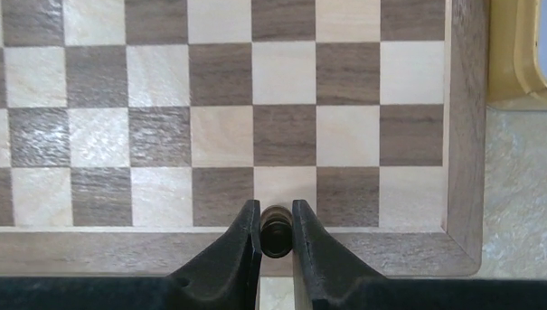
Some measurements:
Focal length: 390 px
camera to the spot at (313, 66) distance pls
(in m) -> 0.190 m
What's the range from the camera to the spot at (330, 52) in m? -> 0.189 m
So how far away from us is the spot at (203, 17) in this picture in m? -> 0.191 m
